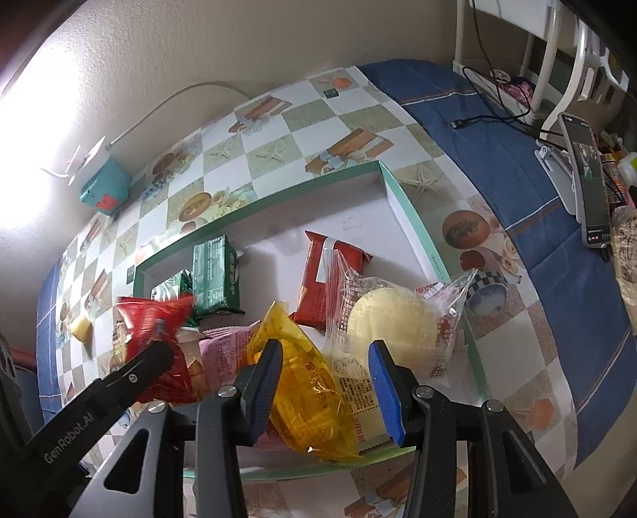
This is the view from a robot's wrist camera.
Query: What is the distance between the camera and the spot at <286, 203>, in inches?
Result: 8.6
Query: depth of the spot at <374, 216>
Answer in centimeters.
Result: 21.4
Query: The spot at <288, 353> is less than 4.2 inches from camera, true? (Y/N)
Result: N
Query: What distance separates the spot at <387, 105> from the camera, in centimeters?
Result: 26.0
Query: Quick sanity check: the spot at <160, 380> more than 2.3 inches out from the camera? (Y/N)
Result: Y
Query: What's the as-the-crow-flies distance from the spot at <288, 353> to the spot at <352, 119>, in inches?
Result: 11.1
